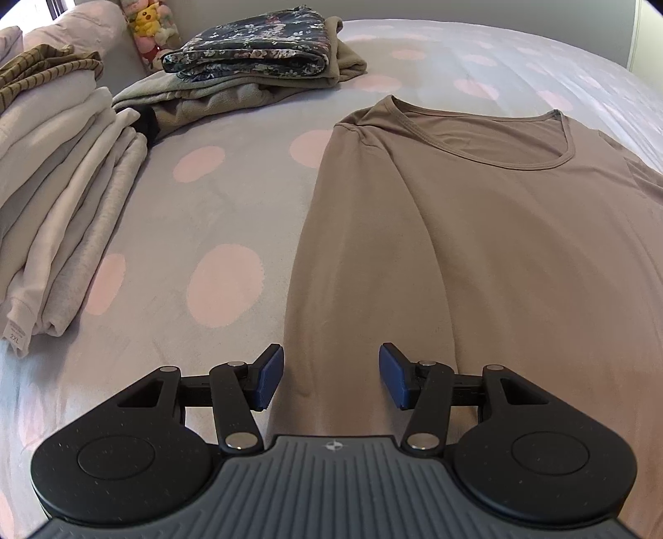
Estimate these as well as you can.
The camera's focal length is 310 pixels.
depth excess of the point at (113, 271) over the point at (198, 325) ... 4.5 cm.
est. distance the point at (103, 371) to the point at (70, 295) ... 8.9 cm.
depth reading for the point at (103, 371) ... 19.6 cm.
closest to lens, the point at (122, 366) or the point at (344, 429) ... The point at (344, 429).
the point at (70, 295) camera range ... 21.8 cm.
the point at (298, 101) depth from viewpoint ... 37.4 cm.
